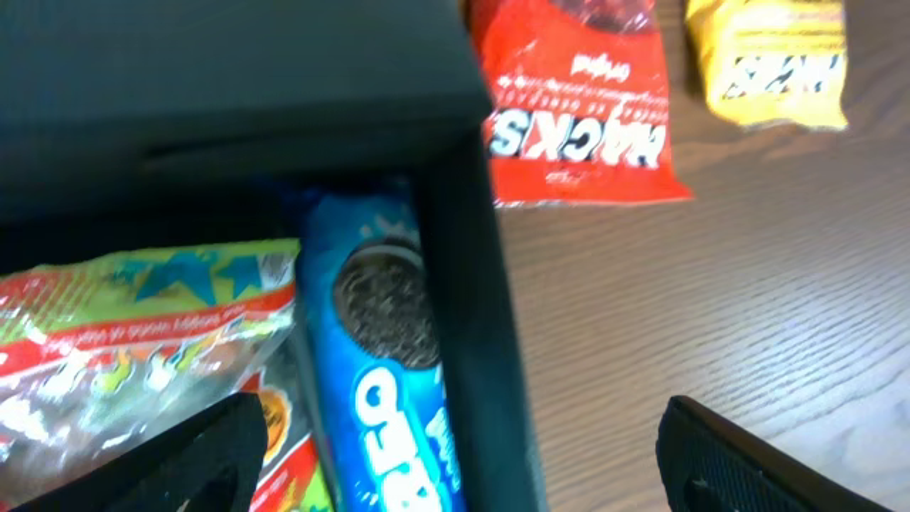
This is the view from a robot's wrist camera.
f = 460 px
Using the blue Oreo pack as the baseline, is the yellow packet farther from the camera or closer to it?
Farther.
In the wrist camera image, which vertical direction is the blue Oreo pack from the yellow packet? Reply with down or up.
Down.
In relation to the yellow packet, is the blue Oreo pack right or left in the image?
Left.
